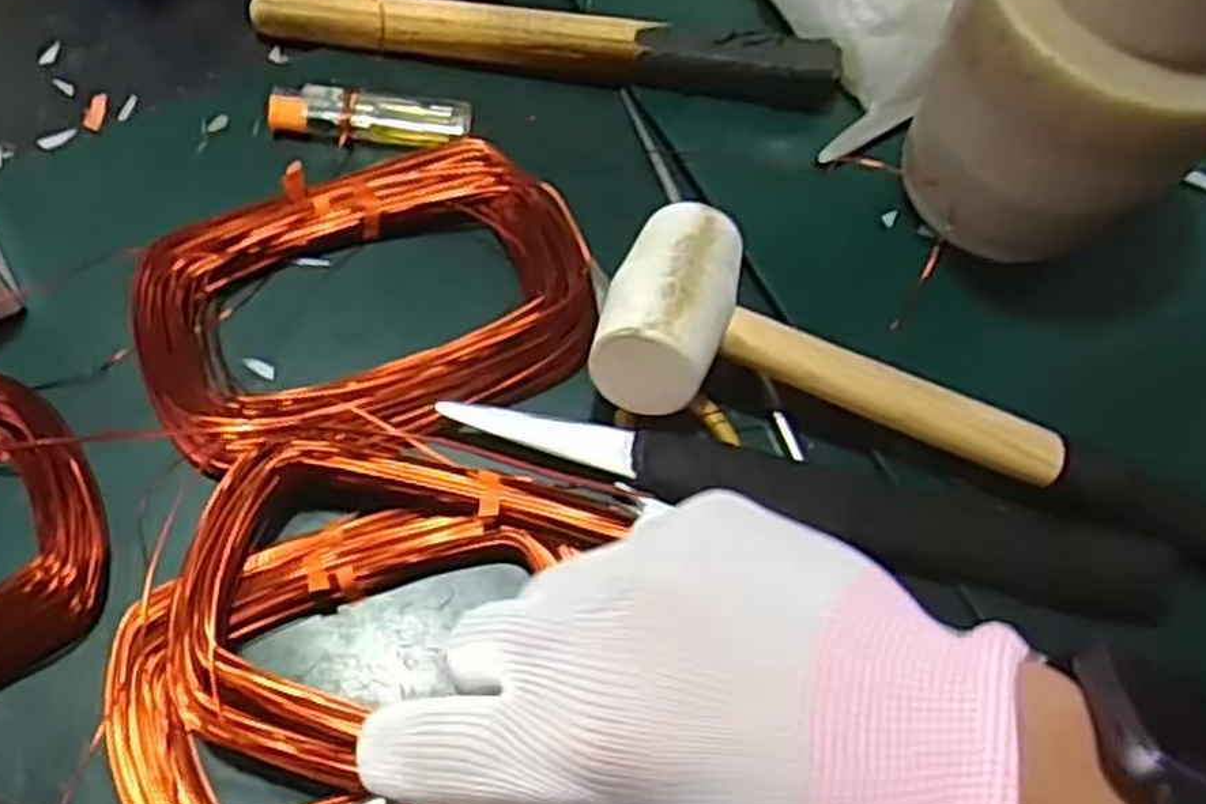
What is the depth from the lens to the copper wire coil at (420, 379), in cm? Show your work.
Opposite edges: (132, 346), (590, 255)
Real size across the view: about 18.5 cm
Size in pixels = sqrt((590 - 132)^2 + (346 - 255)^2) = 467 px
Focal length: about 960 px
Distance = focal length * real size / size in pixels = 960 * 18.5 / 467 = 38.0 cm
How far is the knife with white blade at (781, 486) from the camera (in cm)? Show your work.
Opposite edges: (442, 416), (1177, 585)
Real size across the view: about 27.7 cm
Size in pixels = sqrt((1177 - 442)^2 + (585 - 416)^2) = 754 px
Distance = focal length * real size / size in pixels = 960 * 27.7 / 754 = 35.3 cm
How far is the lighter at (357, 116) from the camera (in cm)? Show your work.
Opposite edges: (266, 105), (471, 131)
Real size across the view: about 8.9 cm
Size in pixels = sqrt((471 - 266)^2 + (131 - 105)^2) = 207 px
Distance = focal length * real size / size in pixels = 960 * 8.9 / 207 = 41.3 cm
